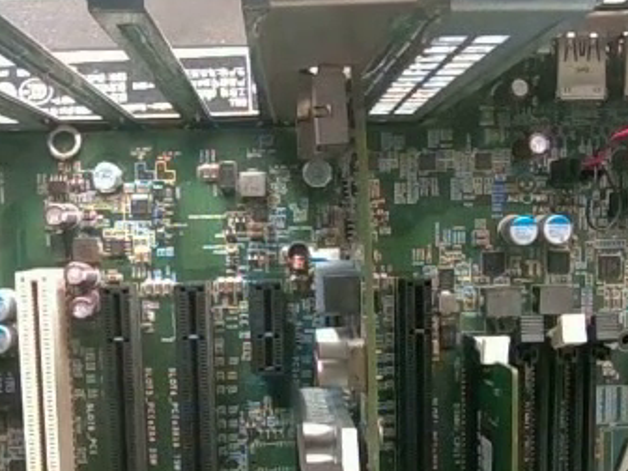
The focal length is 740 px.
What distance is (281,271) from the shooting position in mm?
208

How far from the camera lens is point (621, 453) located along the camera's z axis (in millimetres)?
212

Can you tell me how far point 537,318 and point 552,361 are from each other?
19 millimetres

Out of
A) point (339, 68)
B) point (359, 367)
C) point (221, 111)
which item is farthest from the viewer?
point (221, 111)

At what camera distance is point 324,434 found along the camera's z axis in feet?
0.461

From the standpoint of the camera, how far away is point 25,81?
157 mm

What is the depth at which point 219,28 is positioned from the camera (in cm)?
21.0

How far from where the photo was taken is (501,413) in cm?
18.8

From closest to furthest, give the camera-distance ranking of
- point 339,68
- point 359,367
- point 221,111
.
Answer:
point 339,68 → point 359,367 → point 221,111

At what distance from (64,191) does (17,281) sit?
0.029m

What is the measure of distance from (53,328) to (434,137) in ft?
0.384

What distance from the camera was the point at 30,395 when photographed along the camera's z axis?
195 mm

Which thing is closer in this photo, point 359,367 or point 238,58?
point 359,367

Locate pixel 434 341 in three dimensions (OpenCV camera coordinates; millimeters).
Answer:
(34, 30, 210)

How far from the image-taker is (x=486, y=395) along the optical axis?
195 mm

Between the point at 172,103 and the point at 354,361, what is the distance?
76mm

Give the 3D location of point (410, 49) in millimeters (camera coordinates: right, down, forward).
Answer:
(16, -30, 124)

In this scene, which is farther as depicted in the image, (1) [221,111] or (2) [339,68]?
(1) [221,111]

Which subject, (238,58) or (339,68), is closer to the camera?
(339,68)

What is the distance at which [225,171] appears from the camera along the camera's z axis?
207mm

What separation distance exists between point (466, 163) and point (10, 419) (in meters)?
0.148

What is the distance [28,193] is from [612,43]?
162mm

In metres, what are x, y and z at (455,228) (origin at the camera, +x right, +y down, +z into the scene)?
(0.040, -0.002, 0.210)
